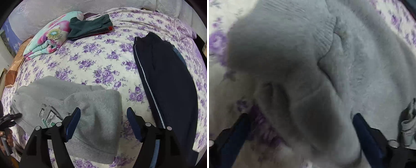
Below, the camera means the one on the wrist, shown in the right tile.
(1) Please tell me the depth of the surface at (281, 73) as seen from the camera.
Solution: It's roughly 9 centimetres from the lens.
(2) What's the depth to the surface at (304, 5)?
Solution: Roughly 10 centimetres from the viewpoint.
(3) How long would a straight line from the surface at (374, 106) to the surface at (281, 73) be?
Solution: I'd say 11 centimetres.
